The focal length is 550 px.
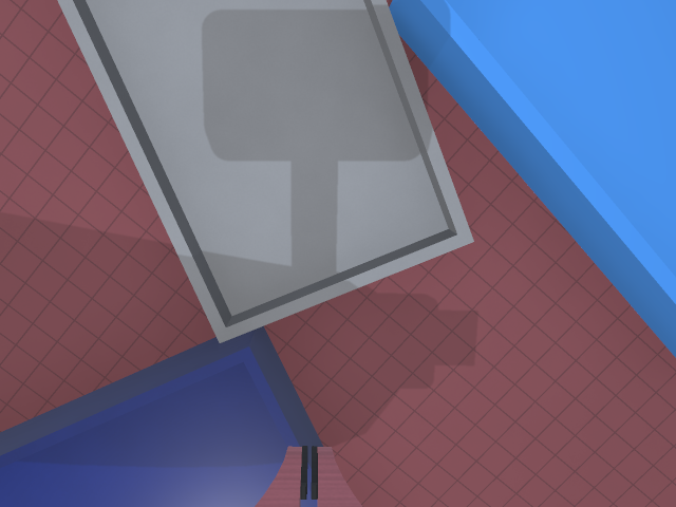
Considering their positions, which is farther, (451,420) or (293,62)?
(451,420)

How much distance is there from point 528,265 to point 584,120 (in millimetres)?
71

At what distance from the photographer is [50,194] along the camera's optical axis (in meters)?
0.26

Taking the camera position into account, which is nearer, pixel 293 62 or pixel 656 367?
pixel 293 62

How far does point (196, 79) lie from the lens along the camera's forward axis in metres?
0.24

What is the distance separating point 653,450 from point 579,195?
164 millimetres

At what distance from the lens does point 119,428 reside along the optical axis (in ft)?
0.90

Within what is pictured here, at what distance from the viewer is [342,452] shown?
0.935 feet

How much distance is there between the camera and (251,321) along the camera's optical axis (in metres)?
0.25

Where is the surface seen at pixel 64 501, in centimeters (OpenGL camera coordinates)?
(-14.1, -12.8, -28.2)

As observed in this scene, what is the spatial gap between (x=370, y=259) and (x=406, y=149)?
0.176 ft

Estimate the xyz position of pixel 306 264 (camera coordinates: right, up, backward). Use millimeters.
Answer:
(-15, -5, -263)

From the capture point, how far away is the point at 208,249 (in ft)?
0.85

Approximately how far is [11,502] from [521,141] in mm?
303

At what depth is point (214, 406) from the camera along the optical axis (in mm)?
275

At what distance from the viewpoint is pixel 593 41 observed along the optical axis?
0.812ft

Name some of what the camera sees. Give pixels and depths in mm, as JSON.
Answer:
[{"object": "tray", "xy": [274, 145], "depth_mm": 252}]
